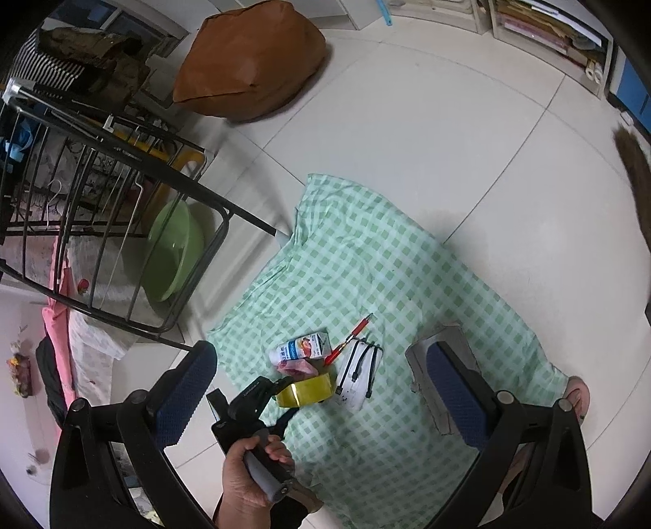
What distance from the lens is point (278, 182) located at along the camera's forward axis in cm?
63.3

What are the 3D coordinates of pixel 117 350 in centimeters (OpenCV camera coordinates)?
(-50.7, 19.1, 45.4)

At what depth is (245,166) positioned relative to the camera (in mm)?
720

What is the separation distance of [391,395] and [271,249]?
0.42 metres

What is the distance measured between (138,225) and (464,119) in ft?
3.65

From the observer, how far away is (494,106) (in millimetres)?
376

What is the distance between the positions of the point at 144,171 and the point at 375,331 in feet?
1.60

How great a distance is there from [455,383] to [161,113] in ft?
5.31

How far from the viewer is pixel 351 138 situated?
1.787 ft

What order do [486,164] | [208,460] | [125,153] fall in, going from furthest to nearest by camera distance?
1. [208,460]
2. [486,164]
3. [125,153]

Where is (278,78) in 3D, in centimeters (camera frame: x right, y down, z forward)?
(-11.5, -54.5, 53.5)

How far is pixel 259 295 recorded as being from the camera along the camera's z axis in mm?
566

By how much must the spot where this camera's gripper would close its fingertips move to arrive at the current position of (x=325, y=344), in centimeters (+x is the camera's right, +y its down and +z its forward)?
(0.9, 9.6, 33.7)

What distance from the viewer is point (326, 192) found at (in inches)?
20.59

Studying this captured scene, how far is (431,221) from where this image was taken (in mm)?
431

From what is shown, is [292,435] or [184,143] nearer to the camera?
[292,435]

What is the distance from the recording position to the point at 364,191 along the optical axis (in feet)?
1.62

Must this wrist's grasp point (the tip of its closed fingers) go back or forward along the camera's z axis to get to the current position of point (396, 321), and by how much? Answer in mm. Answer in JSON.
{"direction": "forward", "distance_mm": 293}

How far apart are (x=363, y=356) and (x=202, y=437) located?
636 mm

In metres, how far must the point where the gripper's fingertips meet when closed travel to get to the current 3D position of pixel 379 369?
0.34

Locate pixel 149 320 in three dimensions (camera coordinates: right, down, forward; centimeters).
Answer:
(-45.7, 12.4, 55.4)

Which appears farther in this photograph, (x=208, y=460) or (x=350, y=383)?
(x=208, y=460)

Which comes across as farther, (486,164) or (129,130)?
(129,130)

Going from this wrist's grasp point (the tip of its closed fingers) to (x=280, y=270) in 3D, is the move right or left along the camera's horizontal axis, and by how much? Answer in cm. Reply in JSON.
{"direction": "left", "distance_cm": 8.8}

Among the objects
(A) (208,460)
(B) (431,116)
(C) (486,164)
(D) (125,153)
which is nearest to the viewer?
(D) (125,153)

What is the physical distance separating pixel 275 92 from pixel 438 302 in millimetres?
686

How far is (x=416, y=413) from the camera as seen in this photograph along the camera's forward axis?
37.6cm
